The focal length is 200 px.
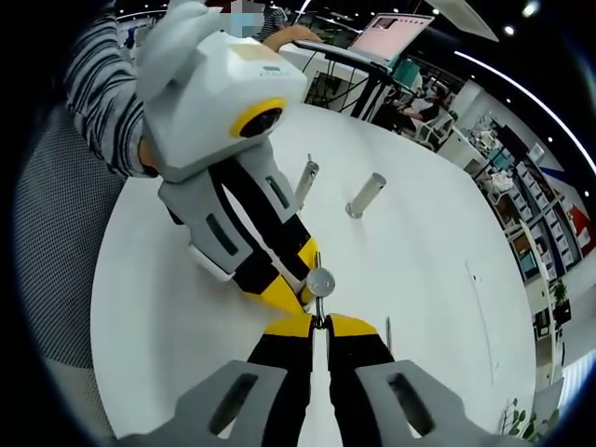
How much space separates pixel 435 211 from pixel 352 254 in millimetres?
259

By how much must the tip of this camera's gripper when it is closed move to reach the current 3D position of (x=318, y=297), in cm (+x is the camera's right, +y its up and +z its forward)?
(0.1, 1.8, -0.7)

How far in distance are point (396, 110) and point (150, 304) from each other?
2.39 m

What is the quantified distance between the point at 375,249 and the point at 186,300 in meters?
0.22

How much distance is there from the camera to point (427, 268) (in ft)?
0.83

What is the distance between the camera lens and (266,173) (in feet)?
0.42

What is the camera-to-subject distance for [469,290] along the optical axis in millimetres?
265

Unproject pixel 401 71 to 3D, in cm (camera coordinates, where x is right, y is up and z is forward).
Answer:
(75.5, 129.7, 110.9)

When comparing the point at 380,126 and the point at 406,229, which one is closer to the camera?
the point at 406,229

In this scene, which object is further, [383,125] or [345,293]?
[383,125]

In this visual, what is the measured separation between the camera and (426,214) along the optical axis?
33.4 centimetres

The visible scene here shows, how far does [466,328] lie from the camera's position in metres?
0.21

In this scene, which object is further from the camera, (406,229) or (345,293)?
(406,229)

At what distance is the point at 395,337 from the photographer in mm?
178

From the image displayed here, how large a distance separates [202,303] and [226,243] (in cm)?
8.3

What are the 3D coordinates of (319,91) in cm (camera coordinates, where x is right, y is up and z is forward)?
(11.4, 165.9, 198.7)

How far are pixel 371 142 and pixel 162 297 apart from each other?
1.578 feet

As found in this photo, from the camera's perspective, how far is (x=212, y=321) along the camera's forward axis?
136 mm

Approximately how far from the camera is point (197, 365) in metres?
0.11

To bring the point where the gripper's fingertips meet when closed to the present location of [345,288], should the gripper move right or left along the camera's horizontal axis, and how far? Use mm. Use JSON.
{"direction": "right", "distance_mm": 33}

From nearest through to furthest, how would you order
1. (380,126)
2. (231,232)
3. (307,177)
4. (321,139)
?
(231,232) < (307,177) < (321,139) < (380,126)

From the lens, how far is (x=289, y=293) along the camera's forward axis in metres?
0.13

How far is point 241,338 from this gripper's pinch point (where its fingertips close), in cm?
6.8

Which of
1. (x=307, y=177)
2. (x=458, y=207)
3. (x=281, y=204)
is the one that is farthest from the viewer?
(x=458, y=207)

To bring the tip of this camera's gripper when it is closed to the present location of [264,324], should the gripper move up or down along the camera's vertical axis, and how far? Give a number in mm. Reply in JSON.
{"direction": "down", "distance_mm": 20}

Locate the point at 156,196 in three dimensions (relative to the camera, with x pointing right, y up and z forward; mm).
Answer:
(-177, 36, 175)

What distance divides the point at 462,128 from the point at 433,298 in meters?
5.52
